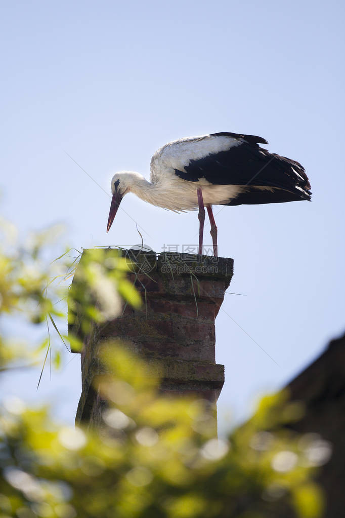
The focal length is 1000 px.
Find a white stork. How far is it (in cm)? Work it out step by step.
Position in the image: (213, 177)
Endpoints: (111, 185), (303, 171)
Size in the image = √((303 - 111)² + (185 - 171)²) = 193 px
Real size ≈ 84.0 cm
Depth = focal length × real size / size in the image = 1000 × 84.0 / 193 = 435.2 cm
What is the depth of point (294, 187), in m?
4.286
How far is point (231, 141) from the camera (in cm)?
443.0
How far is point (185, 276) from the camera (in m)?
2.972
